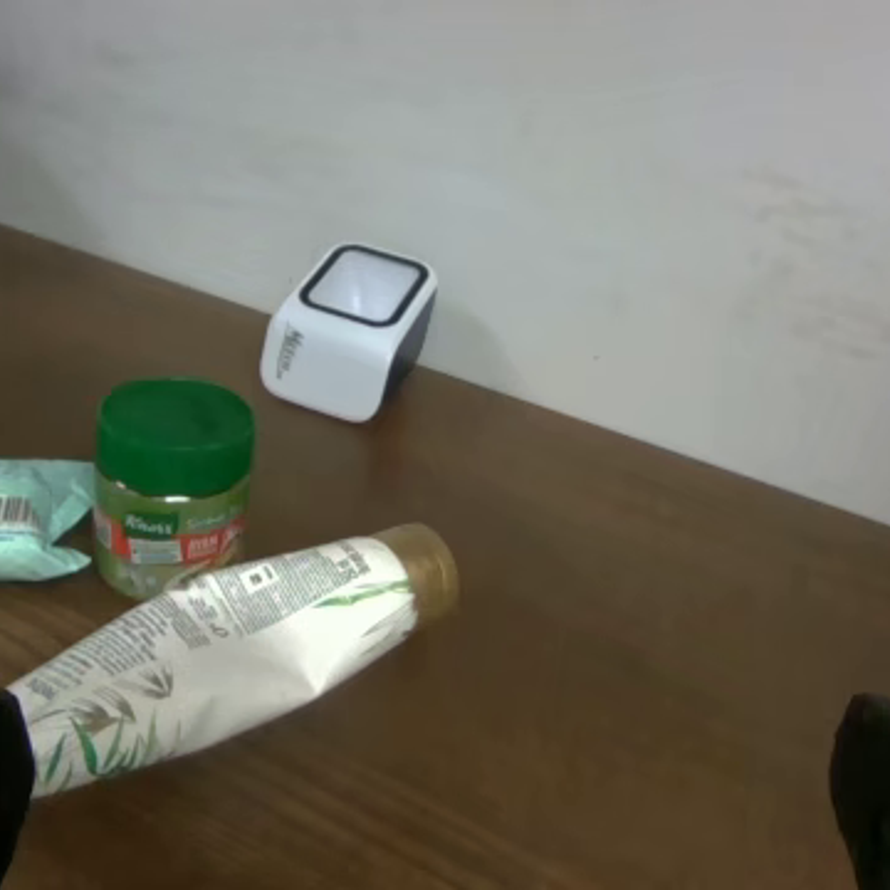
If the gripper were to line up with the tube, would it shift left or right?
Left.
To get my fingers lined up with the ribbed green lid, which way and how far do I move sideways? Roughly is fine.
Left 4 in.
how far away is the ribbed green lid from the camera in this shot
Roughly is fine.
13 in.
